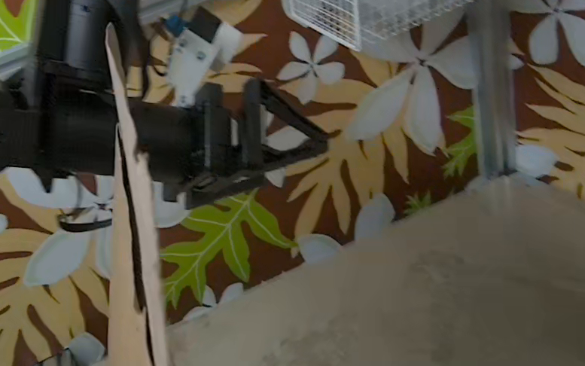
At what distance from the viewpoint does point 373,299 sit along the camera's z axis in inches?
27.67

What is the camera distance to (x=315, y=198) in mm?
816

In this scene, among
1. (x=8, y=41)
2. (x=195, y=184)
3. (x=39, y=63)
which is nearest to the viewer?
(x=39, y=63)

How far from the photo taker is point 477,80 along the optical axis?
0.86 metres

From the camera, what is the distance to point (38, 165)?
0.988ft

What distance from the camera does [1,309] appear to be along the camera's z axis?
2.097 ft

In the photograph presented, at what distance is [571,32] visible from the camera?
73.7cm

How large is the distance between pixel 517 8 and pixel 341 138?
0.28 metres

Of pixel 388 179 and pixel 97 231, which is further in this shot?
pixel 388 179

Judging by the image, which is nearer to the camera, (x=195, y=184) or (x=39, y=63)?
(x=39, y=63)

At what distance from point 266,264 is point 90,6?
57.2cm

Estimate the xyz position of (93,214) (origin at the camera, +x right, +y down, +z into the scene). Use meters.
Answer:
(-0.267, 0.040, 0.641)

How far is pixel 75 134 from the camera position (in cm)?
31.6

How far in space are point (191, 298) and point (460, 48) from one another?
534 mm

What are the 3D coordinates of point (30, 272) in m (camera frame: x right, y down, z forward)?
(-0.360, 0.117, 0.640)

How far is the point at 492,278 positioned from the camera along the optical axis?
0.70 m

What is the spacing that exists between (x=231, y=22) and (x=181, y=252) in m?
0.32
